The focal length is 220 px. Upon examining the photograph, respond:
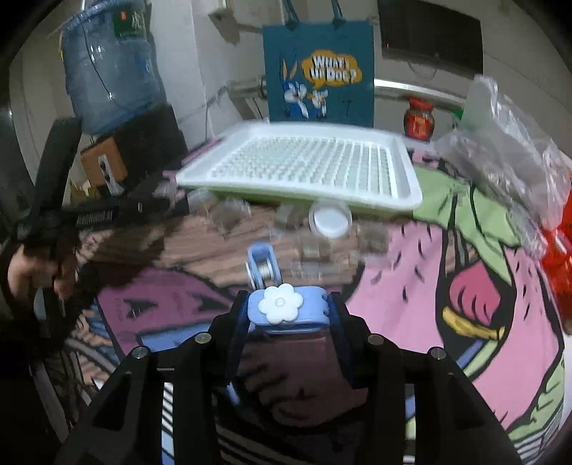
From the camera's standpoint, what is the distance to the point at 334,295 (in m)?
0.109

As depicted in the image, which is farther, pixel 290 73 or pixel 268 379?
pixel 290 73

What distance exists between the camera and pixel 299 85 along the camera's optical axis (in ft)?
1.417

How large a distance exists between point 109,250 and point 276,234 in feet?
0.775

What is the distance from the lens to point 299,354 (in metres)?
0.134

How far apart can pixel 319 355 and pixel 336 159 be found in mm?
280

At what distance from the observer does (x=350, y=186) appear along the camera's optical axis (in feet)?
0.847

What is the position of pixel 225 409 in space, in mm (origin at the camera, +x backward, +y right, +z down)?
(-106, -40, 109)

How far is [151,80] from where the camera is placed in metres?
0.365

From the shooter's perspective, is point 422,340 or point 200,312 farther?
point 200,312

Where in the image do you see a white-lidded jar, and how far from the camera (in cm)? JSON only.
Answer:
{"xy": [329, 222], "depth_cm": 20.9}

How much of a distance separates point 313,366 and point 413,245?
5.92 inches

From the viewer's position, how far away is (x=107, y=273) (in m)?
0.198

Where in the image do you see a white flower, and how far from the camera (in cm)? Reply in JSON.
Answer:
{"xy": [281, 304], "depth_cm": 10.2}

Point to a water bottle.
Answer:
(107, 72)

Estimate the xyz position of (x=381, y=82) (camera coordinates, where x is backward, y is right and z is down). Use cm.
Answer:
(-42.2, 24.3, -40.9)

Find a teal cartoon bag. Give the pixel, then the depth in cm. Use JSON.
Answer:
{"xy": [318, 72], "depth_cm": 39.6}

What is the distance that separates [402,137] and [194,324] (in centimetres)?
57.0

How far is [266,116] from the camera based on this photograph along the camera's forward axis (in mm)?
777

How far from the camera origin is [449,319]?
133mm

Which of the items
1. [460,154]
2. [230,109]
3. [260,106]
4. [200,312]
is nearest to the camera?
[200,312]
